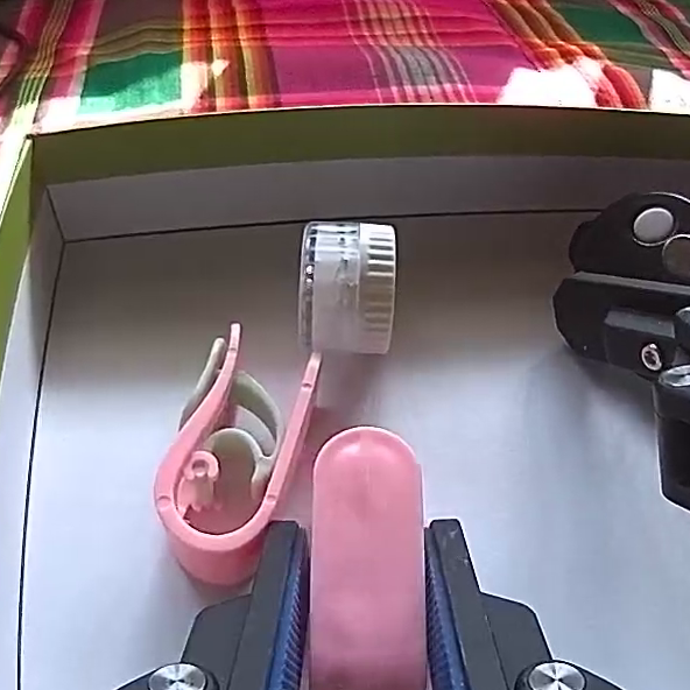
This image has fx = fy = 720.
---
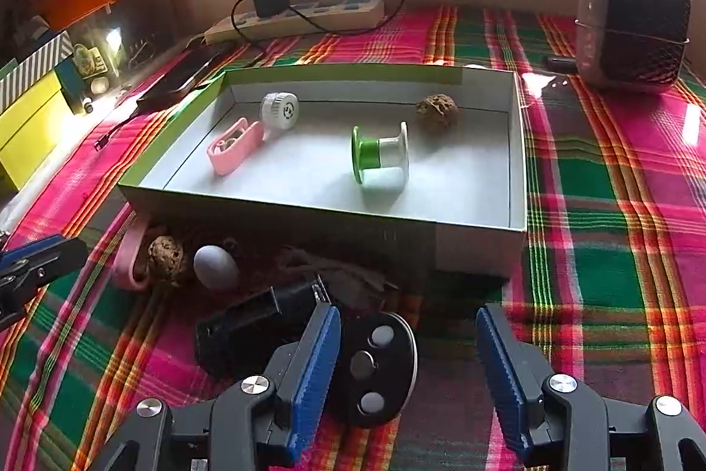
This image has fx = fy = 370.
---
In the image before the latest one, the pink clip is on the left.
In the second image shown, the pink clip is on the left.
